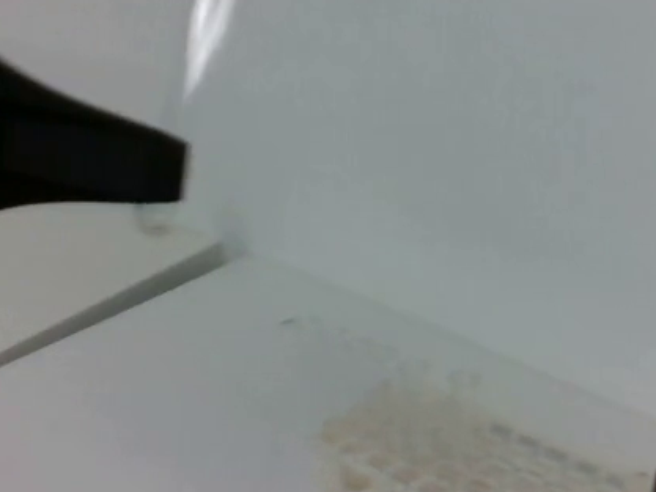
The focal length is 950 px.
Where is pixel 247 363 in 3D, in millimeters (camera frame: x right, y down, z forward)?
(-65, 95, 765)

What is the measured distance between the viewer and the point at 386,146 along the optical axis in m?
0.750

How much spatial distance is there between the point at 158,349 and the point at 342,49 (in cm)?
29.1

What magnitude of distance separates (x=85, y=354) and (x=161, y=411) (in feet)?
0.392

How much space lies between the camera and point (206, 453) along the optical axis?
2.197 ft

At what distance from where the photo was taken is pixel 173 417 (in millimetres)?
711

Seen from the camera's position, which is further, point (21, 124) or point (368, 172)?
point (368, 172)

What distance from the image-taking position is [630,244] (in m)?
0.639

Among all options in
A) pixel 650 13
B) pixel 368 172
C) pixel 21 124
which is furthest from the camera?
pixel 368 172

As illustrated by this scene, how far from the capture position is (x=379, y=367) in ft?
2.444

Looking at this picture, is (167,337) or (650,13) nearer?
(650,13)

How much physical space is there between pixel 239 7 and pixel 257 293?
0.827 ft

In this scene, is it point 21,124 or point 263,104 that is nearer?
point 21,124

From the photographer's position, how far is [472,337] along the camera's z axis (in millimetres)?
774

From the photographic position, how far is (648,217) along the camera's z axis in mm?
621

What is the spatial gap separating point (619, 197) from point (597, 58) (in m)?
0.094

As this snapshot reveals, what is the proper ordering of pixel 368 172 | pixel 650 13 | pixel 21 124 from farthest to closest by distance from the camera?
1. pixel 368 172
2. pixel 650 13
3. pixel 21 124

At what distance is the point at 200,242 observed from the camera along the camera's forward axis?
0.968 metres

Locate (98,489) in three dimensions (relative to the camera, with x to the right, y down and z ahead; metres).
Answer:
(-0.156, 0.166, 0.647)

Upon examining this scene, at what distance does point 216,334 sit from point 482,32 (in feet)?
1.116

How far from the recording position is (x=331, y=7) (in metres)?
0.728

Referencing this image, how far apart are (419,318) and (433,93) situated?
205mm

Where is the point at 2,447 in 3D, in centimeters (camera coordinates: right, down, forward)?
(-23.8, 14.7, 69.7)
